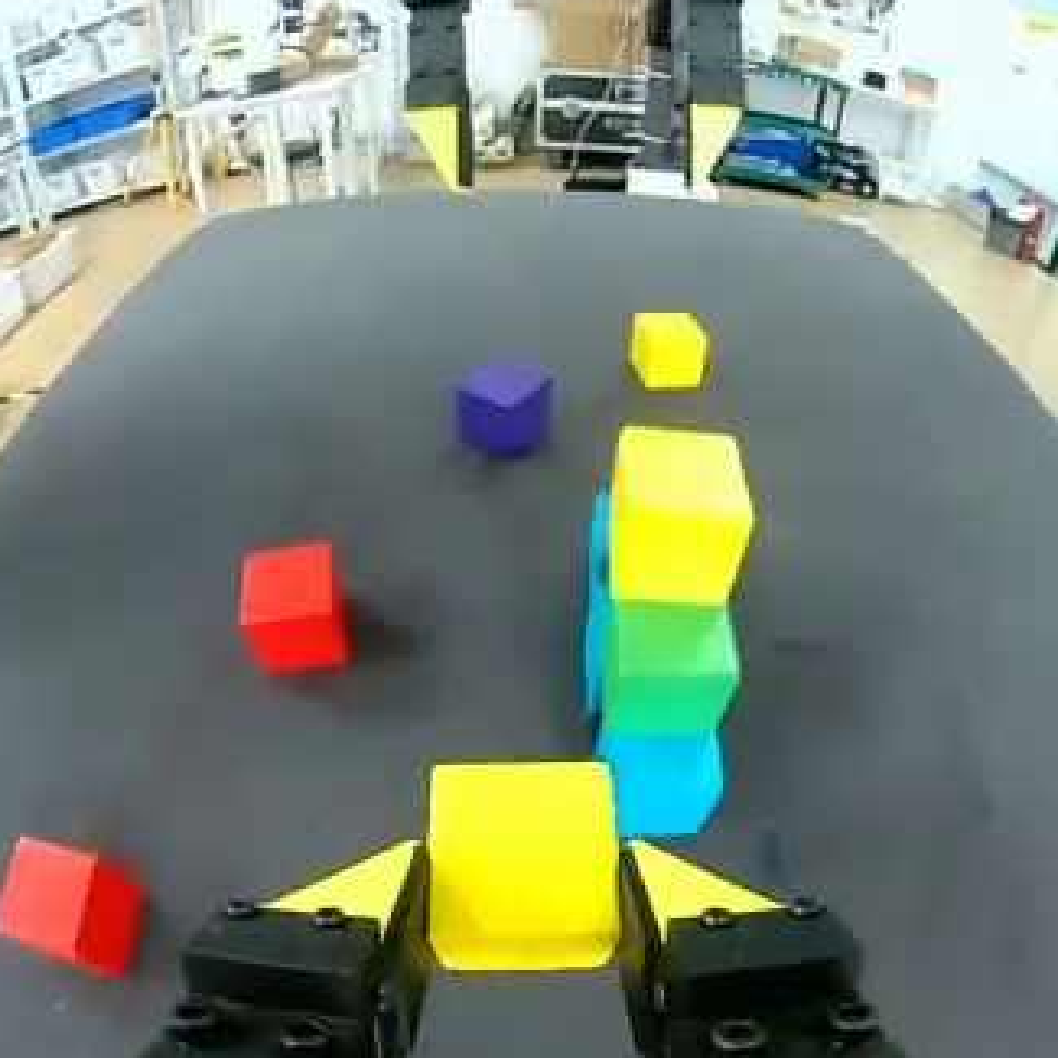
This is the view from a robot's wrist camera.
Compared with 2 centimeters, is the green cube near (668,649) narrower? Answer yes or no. No
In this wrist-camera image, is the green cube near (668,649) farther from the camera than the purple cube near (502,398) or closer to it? Closer
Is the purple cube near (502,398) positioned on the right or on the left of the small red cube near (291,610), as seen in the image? Right
